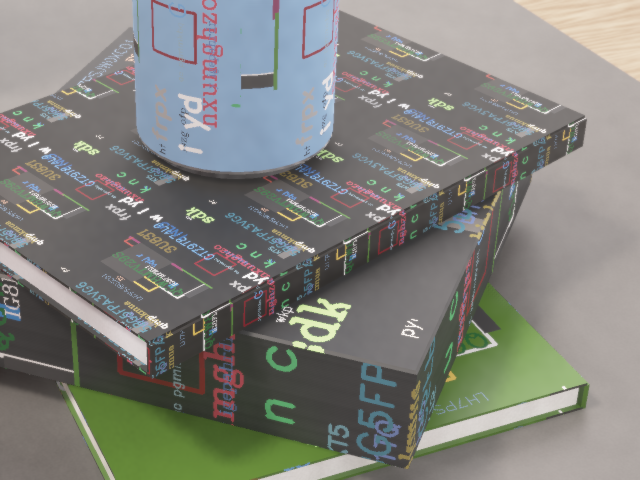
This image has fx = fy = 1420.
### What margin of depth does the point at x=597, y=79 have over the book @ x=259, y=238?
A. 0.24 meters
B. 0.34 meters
A

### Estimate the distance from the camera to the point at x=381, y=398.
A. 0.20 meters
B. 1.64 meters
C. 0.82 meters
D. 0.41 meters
D

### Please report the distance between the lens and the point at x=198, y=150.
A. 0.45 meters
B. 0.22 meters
A

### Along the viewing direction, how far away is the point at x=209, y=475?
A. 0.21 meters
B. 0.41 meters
B

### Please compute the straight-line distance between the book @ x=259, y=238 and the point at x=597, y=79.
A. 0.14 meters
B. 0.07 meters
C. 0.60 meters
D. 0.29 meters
D

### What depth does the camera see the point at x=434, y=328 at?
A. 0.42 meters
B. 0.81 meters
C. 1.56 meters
A

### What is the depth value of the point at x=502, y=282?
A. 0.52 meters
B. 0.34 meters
A

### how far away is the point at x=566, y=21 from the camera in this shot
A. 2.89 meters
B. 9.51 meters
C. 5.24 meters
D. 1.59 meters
A

